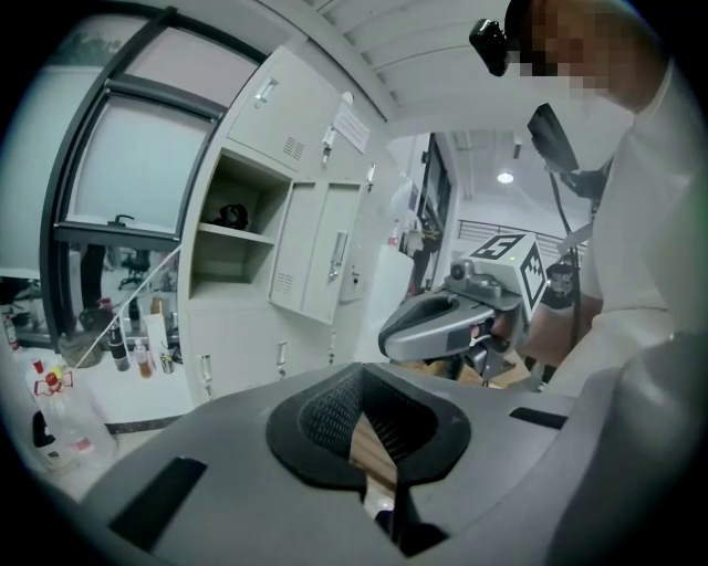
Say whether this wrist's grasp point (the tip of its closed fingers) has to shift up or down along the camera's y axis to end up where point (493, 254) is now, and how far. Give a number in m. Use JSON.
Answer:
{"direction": "up", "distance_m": 0.082}

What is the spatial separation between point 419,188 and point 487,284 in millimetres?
2675

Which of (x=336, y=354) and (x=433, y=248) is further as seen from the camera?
(x=433, y=248)

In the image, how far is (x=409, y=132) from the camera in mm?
1356

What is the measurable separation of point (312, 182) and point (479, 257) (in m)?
0.516

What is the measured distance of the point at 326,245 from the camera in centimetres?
47.8

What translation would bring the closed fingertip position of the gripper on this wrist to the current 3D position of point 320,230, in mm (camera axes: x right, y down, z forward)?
(-120, -209, 374)

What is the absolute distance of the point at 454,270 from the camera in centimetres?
17.8

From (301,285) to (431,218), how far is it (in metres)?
4.289

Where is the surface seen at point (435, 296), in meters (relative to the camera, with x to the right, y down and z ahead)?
(0.092, 0.018, 0.186)

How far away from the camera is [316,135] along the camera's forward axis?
49.4cm

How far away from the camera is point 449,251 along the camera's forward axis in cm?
504.7

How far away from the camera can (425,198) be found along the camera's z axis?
3107mm

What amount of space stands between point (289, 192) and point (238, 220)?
0.773 feet

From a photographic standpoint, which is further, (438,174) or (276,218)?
(438,174)

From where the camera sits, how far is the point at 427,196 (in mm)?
3171

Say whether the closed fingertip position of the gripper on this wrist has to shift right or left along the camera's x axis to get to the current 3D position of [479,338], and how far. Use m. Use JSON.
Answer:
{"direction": "right", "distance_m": 0.109}

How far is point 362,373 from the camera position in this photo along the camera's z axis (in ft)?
0.329

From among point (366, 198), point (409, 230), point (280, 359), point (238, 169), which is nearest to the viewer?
point (238, 169)

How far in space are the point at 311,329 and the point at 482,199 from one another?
676.4 cm

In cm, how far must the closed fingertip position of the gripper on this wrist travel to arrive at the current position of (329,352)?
83.2

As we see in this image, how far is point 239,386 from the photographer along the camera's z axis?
48.8cm

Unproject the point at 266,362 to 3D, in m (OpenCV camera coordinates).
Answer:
(-0.356, 0.314, 0.567)

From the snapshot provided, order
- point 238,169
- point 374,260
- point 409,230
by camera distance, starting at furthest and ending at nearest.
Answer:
point 409,230 → point 374,260 → point 238,169

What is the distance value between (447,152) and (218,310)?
541.6 cm

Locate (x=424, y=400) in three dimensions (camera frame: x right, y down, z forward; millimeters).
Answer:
(29, 51, 60)

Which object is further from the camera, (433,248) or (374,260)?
(433,248)
